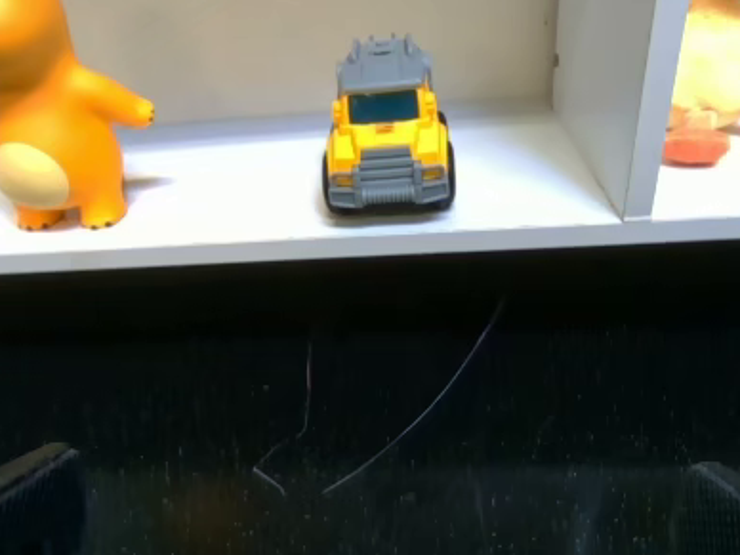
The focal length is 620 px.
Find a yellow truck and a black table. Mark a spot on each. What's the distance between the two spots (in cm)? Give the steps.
Yellow truck: pixel (390, 132), depth: about 28.2 cm
Black table: pixel (380, 456), depth: about 30.0 cm
Gap in the image plane: about 15.2 cm
Depth gap = 30.0 - 28.2 = 1.8 cm
Total distance = sqrt(gap in the image plane^2 + depth gap^2) = sqrt(15.2^2 + 1.8^2) = 15.3 cm
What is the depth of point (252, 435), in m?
0.319
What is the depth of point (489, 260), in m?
0.435
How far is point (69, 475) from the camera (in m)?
0.096
